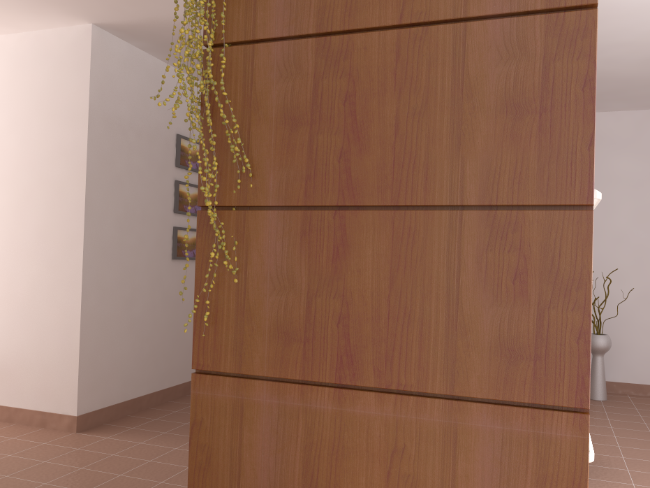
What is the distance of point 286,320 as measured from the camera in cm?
143

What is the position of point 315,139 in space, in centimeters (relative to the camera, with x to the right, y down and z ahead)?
(-2, -24, 143)

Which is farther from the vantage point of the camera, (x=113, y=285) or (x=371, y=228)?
(x=113, y=285)

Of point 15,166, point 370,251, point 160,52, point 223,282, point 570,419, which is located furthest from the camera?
point 160,52

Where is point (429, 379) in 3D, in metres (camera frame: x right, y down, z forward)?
(0.22, 0.29, 1.32)

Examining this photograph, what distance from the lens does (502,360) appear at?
127 centimetres

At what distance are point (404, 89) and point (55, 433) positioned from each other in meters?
3.31

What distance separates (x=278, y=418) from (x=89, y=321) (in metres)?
2.76

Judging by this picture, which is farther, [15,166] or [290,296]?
[15,166]

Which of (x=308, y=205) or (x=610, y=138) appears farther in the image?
(x=610, y=138)

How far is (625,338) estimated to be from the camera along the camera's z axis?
5436 millimetres

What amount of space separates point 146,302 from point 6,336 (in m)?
0.90

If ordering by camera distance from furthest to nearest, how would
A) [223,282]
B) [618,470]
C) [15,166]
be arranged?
1. [15,166]
2. [618,470]
3. [223,282]

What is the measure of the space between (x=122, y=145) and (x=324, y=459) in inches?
127

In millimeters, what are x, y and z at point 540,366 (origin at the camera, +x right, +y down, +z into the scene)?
(432, 245, 1242)

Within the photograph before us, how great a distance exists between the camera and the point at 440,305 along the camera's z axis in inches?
51.7

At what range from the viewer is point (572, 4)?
125 centimetres

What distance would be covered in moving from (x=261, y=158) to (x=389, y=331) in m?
0.50

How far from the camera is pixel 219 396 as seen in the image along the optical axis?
149 cm

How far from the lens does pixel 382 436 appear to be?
1.35 metres

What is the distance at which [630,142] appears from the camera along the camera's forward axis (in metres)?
5.48

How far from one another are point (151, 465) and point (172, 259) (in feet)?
5.94

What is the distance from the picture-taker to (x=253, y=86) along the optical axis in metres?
1.49
